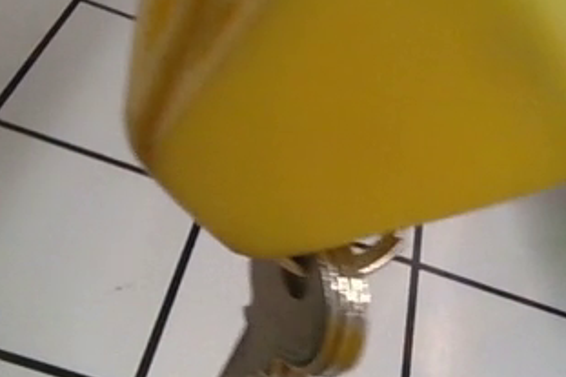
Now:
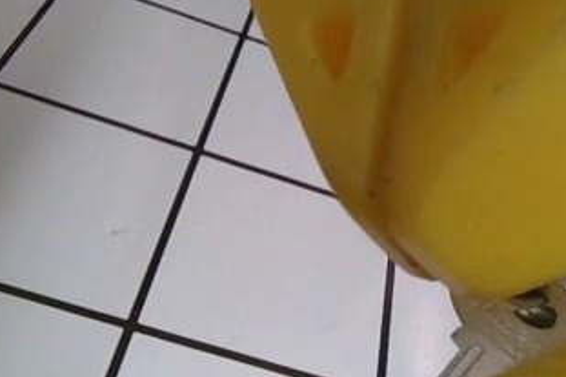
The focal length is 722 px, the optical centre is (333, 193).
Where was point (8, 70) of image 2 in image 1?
[9, 105]
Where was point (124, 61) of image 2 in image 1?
hidden
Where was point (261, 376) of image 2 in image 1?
out of view
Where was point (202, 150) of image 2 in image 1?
hidden
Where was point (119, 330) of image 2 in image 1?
out of view
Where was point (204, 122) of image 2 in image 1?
hidden
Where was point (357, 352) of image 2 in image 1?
out of view
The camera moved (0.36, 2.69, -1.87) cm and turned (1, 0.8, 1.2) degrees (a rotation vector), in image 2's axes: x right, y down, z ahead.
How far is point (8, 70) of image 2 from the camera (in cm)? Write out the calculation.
In image 1: (9, 105)
Lens distortion: small
Corrected for the turn = (9, 105) rotated by (-1, -0.8, -1.2) degrees = (-4, 124)
Shift in y = 124 - 70 = 54 px
Pixels from centre = 124 - 193 = -69 px
Depth = (focal length * move down - pixels from centre * move ahead) / shift = (722 * 2.69 - (-69) * (-1.87)) / 54 = (1942.18 - 129.03) / 54 = 1813.15 / 54 = 33.6 cm
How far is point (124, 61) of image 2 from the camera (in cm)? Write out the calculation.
In image 1: hidden, so can't triangulate
Depth by eye ≈ 36.4 cm
